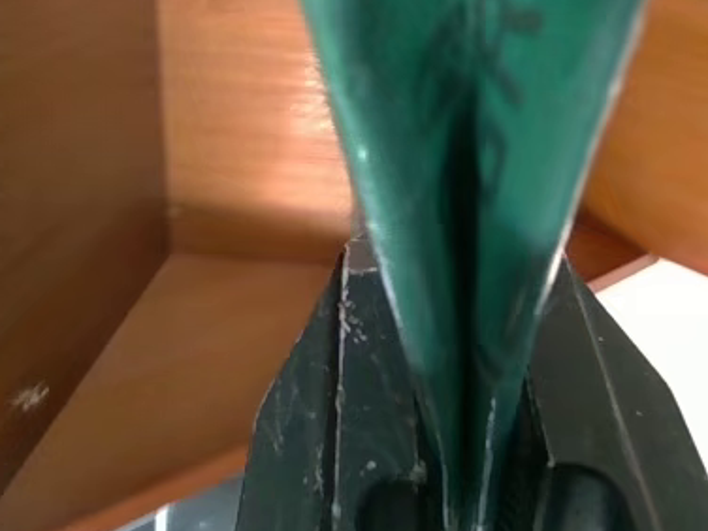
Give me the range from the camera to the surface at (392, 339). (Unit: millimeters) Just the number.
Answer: 72
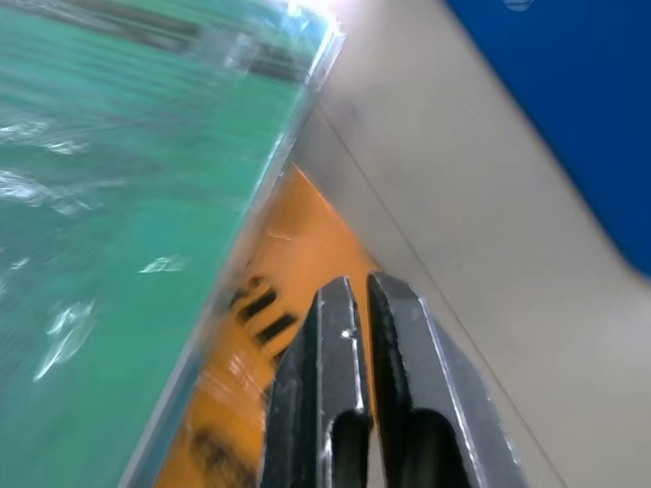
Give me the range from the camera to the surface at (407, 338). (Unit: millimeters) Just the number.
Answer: 70
